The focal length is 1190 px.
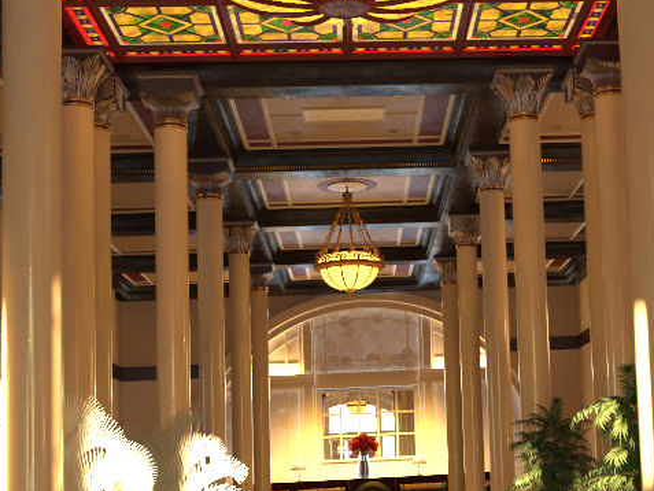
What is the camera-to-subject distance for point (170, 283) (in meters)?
13.2

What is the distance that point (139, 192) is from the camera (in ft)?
66.0

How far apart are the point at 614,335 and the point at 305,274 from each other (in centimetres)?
1655

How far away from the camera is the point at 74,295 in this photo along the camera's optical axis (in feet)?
40.6

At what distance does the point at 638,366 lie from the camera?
293 inches

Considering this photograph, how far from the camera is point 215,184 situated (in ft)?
55.6

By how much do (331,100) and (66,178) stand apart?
13.6ft

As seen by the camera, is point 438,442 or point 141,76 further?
point 438,442

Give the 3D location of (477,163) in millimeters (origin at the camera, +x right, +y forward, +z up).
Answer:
(2129, 16827, 1145)

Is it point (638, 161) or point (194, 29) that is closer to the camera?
point (638, 161)

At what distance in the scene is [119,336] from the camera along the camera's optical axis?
96.6 feet

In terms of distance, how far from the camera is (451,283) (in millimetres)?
24801

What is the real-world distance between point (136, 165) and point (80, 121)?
16.7ft

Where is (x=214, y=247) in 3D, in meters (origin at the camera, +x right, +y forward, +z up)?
(-1.50, 16.79, -0.05)

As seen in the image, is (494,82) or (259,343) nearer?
(494,82)

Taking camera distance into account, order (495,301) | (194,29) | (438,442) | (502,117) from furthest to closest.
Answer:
(438,442) > (495,301) > (502,117) > (194,29)

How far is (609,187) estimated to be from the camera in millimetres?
12444

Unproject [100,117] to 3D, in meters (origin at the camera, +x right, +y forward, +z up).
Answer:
(-2.43, 13.61, 1.37)

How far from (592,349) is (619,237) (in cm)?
143

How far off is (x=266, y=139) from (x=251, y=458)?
5.98 meters

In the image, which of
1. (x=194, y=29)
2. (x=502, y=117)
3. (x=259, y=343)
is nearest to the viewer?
(x=194, y=29)

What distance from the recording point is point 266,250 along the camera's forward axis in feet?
77.8

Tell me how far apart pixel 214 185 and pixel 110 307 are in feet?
13.1
